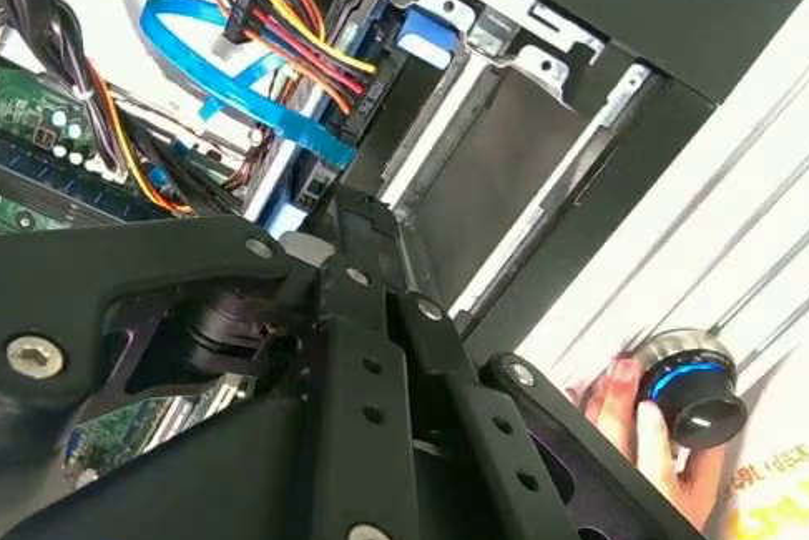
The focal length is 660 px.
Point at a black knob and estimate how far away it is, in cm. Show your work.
Location: (690, 373)
Edge pixels: (674, 332), (705, 447)
Size in pixels = √((705 − 674)² + (447 − 332)²) = 119 px
Actual size ≈ 7.5 cm
Depth = focal length × actual size ÷ size in pixels = 660 × 7.5 ÷ 119 = 41.6 cm
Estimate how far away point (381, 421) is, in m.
0.08
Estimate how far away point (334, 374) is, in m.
0.08
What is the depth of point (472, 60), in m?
0.20
